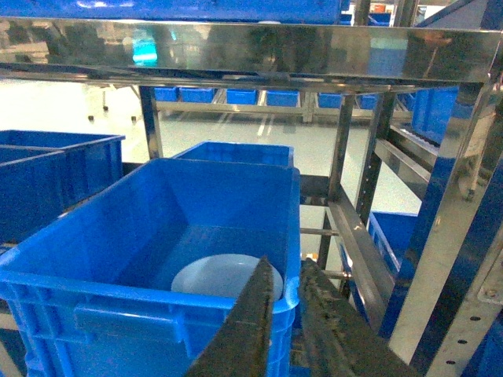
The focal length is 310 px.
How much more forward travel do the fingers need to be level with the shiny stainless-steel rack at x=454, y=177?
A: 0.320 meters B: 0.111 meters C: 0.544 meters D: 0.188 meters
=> D
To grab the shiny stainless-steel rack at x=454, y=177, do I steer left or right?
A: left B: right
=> B
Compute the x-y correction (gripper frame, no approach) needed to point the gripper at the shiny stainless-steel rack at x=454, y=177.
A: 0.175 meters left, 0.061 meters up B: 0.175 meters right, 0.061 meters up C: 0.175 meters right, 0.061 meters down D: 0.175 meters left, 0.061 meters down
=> C
